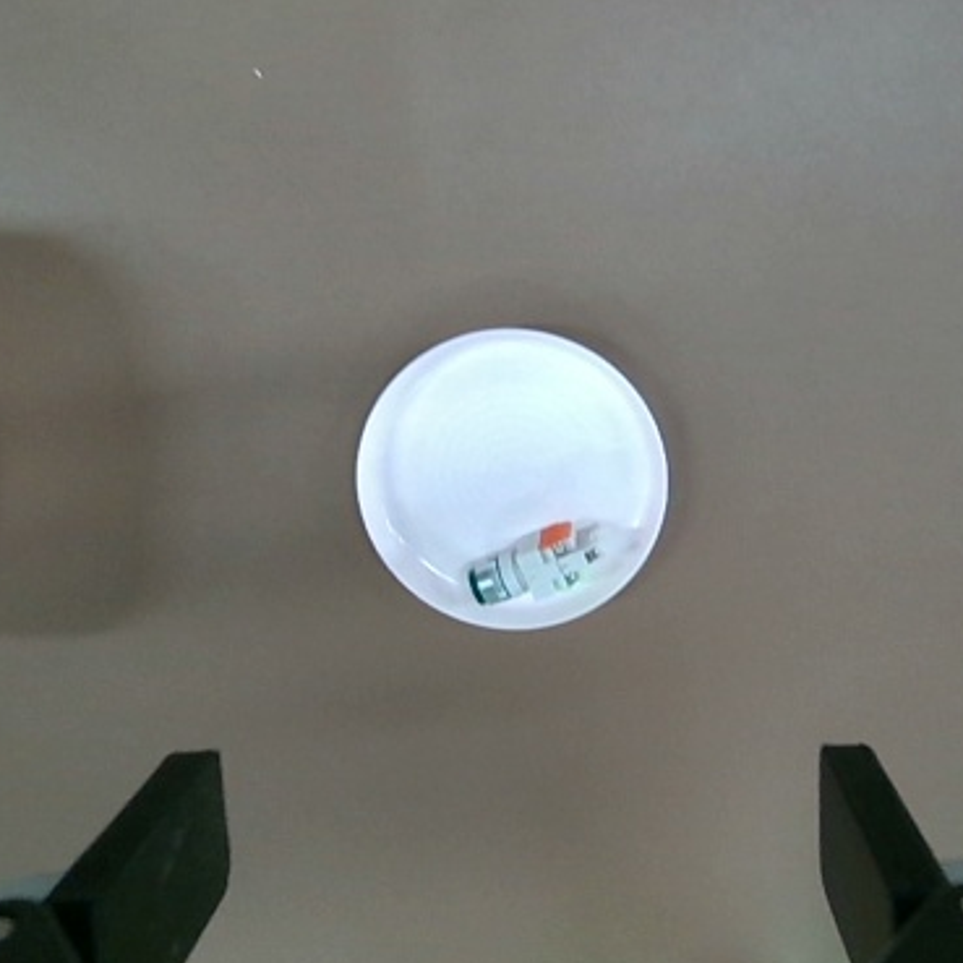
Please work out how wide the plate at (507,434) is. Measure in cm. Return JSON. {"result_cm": 18.3}
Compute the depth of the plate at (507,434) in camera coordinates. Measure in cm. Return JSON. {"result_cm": 60.5}
